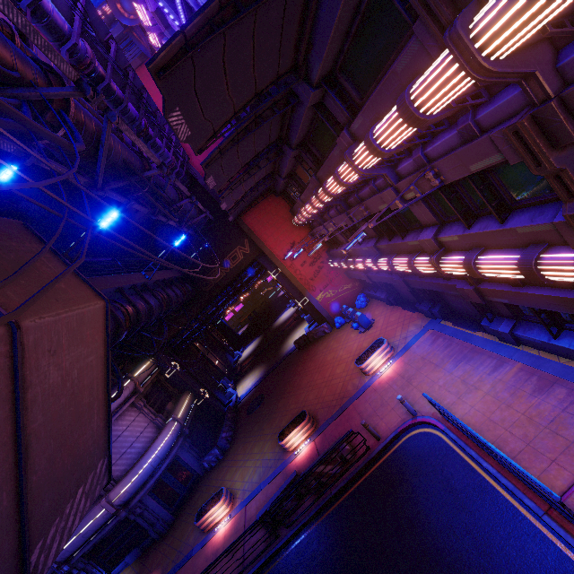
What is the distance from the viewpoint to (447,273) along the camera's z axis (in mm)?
10070

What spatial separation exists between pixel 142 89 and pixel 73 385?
1368 centimetres

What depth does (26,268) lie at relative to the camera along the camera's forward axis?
1.96 meters

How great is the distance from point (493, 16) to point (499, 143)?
2.32m

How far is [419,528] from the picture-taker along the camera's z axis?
869 centimetres

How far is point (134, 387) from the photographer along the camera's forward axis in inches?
830

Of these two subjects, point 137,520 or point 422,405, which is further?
point 137,520

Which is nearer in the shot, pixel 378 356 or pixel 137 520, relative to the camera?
pixel 378 356

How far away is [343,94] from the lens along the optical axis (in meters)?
8.98

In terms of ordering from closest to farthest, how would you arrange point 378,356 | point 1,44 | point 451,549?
point 1,44 < point 451,549 < point 378,356

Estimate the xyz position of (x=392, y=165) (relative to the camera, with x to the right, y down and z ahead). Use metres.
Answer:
(3.50, -4.03, 9.52)

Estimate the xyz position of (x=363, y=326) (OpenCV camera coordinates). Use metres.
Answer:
(5.51, 2.81, 20.64)

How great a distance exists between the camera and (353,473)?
11.7 m

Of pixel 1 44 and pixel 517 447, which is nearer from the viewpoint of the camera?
pixel 1 44

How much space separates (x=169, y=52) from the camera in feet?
16.3

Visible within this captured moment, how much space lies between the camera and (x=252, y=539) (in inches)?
511

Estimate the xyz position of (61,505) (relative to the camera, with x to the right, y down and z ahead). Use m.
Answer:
(-4.54, 4.40, 5.78)

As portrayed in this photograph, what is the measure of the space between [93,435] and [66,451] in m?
1.02

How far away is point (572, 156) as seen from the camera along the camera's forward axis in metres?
4.95

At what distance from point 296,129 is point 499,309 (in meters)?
10.9

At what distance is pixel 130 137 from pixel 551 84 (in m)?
9.46

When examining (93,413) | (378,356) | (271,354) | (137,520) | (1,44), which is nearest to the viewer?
(1,44)

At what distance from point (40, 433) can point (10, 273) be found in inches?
118
